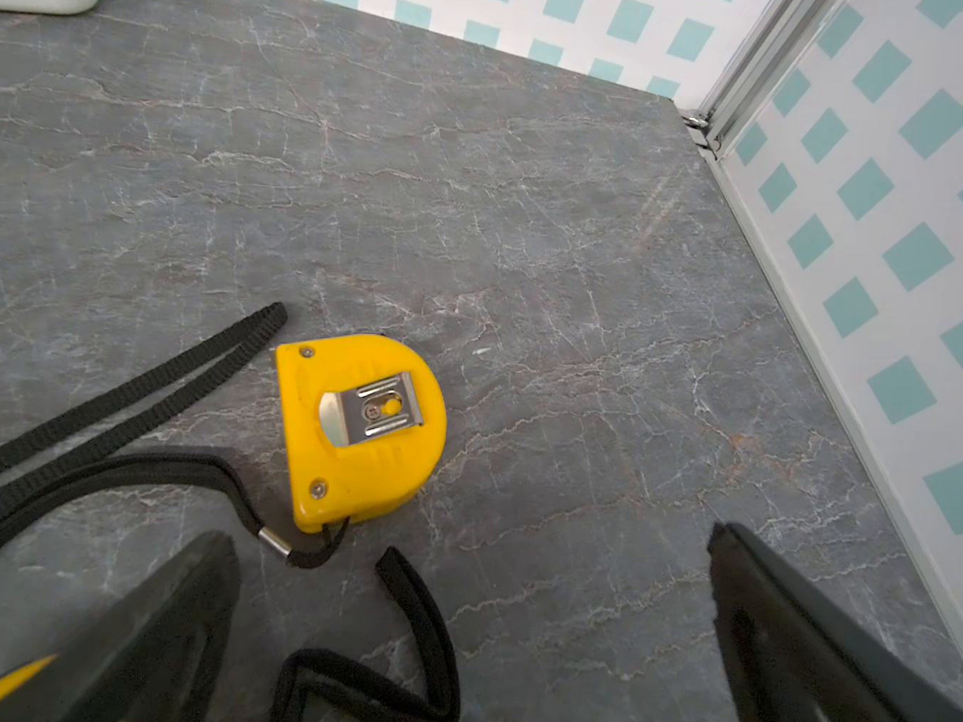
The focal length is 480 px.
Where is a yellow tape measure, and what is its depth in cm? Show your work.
Location: (357, 387)
Edges: (355, 335), (375, 516)
Size in pixels = √((375 - 355)² + (516 - 335)²) = 182 px
Actual size ≈ 5.9 cm
Depth = focal length × actual size / size in pixels = 480 × 5.9 / 182 = 15.6 cm
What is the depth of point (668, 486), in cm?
20.3
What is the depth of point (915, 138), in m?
0.312
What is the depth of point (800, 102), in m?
0.393
